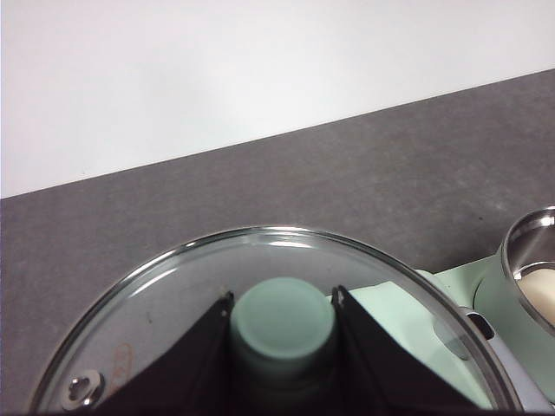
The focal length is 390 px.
Straight-line distance, the smooth cream bun at 539,290 to the steamer at 525,260 (centimetres)?
Answer: 5.4
For this image, determine the depth of the green knob at 282,325. Report lengths in centimetres.
Answer: 10.1
In the actual world, the point at 516,248 is how far from the green knob at 282,325 (centimetres)?
Answer: 34.7
Find the distance between the steamer at 525,260 and the camera. Report lengths in centimetres.
Answer: 38.4
I'd like to know the distance between the point at 250,331 and the point at 460,399. Report lengths in centimetres.
Answer: 5.0
